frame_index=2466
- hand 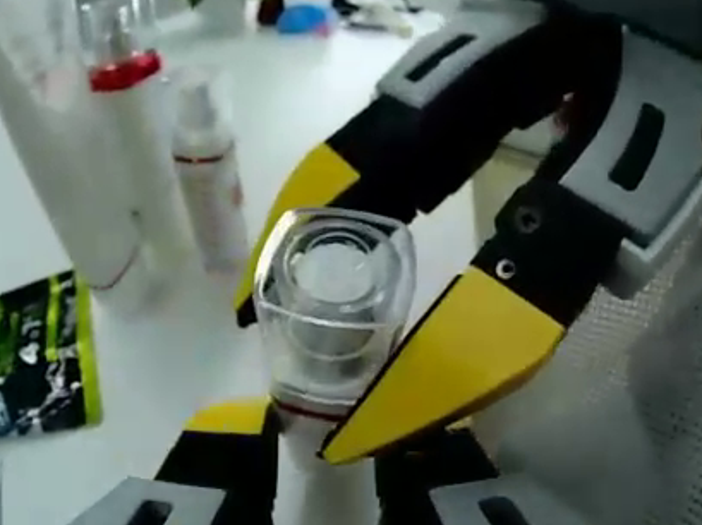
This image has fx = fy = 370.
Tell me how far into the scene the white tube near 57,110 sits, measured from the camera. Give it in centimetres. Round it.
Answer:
11 cm from the camera.
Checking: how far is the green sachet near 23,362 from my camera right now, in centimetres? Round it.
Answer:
It's 16 cm away.
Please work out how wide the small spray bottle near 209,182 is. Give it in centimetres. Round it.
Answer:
I'd estimate 3 cm.
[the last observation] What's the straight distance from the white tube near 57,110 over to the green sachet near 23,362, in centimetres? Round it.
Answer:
About 15 cm apart.
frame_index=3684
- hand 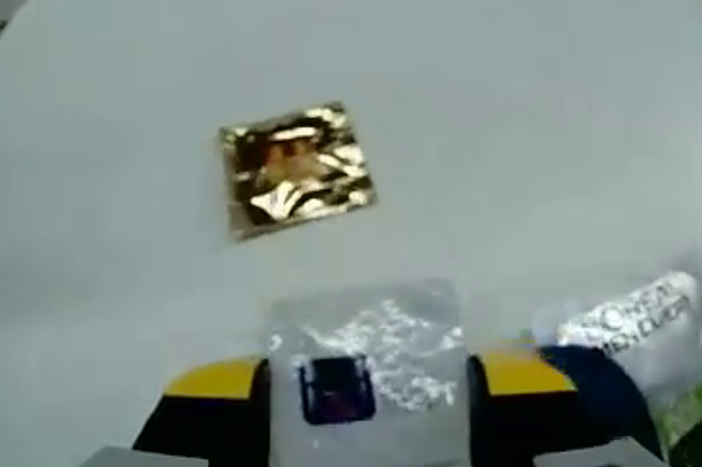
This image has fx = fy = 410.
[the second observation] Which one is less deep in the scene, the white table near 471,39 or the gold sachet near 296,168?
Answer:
That's the gold sachet.
